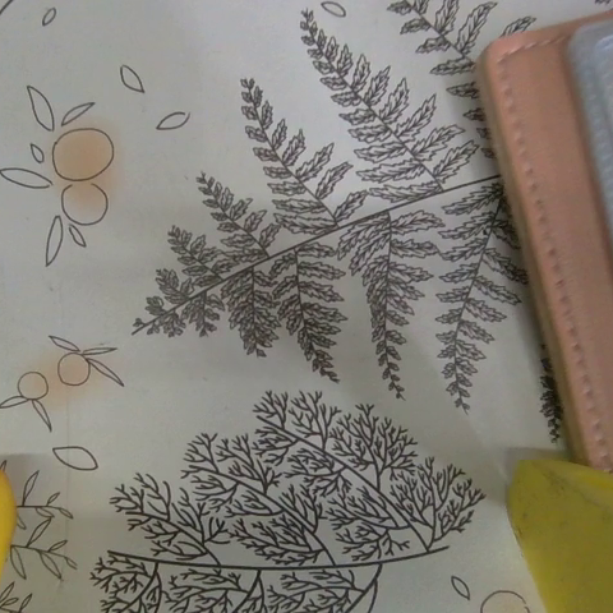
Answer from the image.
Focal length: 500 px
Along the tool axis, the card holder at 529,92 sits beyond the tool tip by 0.031 m.
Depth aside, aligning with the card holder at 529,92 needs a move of 0.050 m right and 0.068 m up.
